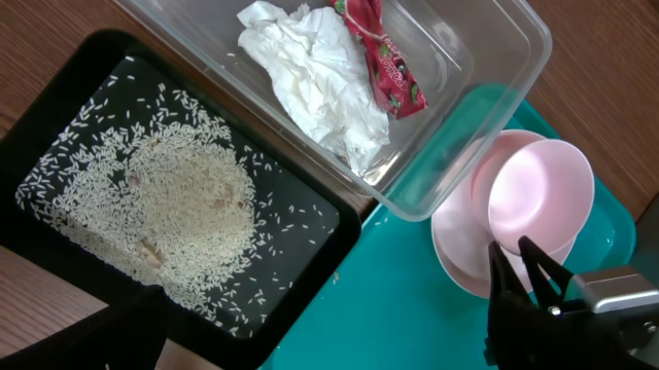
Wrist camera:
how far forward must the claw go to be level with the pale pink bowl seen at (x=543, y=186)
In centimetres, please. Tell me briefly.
25.1 centimeters from the fingertips.

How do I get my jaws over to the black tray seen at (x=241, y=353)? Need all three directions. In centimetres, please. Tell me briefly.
Estimate: 8.9 centimeters left, 22.3 centimeters down and 15.3 centimeters forward.

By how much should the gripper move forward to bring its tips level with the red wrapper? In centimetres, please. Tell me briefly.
22.4 centimeters ahead.

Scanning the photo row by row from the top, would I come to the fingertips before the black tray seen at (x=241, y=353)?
Yes.

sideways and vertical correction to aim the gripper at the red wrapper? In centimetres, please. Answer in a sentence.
Move 5.7 centimeters right and 1.8 centimeters up to align with the red wrapper.

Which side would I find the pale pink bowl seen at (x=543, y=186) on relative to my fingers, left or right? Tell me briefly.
I'd say right.

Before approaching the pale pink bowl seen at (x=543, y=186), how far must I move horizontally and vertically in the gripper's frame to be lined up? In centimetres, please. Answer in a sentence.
It's 22.9 centimeters right and 8.6 centimeters down in the gripper's frame.

